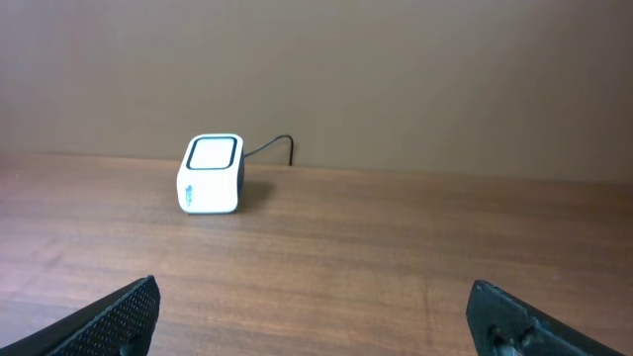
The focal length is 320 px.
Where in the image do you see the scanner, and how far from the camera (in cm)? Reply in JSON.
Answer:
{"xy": [211, 175], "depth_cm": 46.9}

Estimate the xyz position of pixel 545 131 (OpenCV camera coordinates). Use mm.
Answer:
(405, -80, 554)

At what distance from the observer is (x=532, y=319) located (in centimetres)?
6.8

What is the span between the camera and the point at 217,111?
0.623 metres

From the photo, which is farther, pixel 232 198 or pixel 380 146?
pixel 380 146

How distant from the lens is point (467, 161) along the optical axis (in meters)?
0.598

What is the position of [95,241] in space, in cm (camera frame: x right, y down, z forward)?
(-29.1, 8.7, 42.5)

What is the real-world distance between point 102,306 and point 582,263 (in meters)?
0.492

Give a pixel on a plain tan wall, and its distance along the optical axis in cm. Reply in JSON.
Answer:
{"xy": [415, 68], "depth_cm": 53.9}

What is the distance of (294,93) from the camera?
23.09 inches

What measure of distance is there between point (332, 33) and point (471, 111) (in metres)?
0.274

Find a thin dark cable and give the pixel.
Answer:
(291, 150)

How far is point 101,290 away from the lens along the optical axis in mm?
346

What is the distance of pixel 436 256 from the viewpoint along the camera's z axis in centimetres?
39.6

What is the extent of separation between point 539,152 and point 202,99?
24.85 inches

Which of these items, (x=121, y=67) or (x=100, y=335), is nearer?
(x=100, y=335)

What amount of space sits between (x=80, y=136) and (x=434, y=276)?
752mm

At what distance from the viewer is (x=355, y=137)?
0.608 meters

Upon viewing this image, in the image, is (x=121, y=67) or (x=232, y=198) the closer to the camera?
(x=232, y=198)

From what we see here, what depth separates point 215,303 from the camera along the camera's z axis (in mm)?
329
